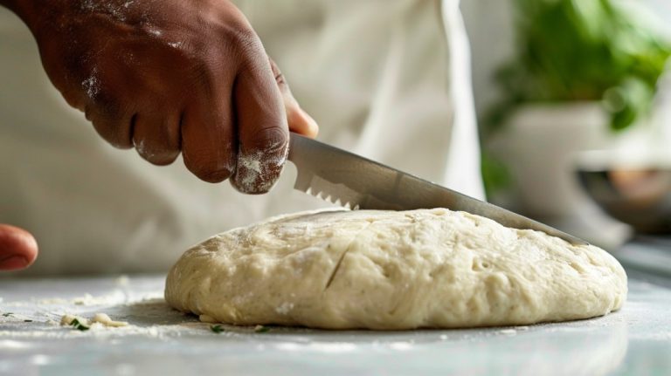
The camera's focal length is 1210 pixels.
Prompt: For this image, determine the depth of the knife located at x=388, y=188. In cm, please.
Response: 67.9cm

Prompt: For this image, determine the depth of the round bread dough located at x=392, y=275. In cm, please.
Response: 59.3cm

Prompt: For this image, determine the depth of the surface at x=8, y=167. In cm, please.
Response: 83.8cm

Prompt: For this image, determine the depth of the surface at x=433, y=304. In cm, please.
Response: 58.8cm

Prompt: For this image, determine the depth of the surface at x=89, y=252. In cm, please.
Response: 86.4cm

